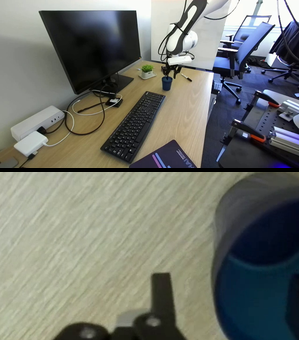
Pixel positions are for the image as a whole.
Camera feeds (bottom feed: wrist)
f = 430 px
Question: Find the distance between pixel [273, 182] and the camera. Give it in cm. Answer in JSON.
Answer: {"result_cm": 19.1}

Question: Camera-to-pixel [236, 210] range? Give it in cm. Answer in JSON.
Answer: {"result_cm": 17.9}

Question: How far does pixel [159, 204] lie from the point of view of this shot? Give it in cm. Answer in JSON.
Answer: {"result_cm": 23.0}

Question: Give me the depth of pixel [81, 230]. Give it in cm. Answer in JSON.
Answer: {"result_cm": 23.7}

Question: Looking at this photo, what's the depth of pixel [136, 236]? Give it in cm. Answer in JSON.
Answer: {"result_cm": 23.8}

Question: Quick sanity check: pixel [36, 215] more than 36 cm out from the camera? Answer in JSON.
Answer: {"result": false}

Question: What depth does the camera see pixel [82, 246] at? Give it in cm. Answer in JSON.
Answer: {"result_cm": 24.1}

